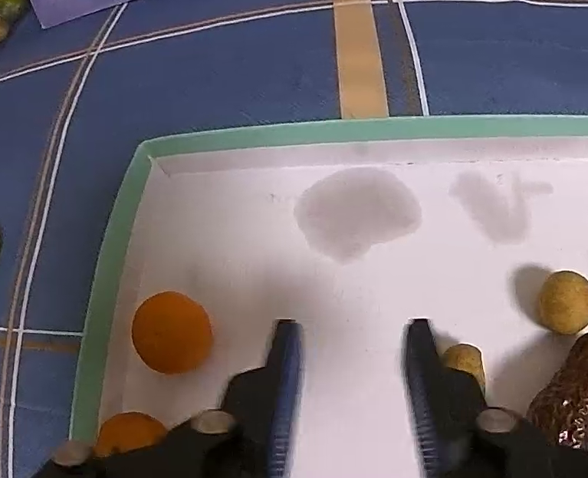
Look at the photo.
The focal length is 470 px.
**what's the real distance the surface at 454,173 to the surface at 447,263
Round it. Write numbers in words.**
Five centimetres

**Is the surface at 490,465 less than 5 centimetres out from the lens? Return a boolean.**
False

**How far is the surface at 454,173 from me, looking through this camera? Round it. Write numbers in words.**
Twenty-two centimetres

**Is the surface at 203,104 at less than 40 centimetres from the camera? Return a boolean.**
True

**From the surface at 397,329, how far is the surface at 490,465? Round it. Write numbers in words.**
Thirteen centimetres

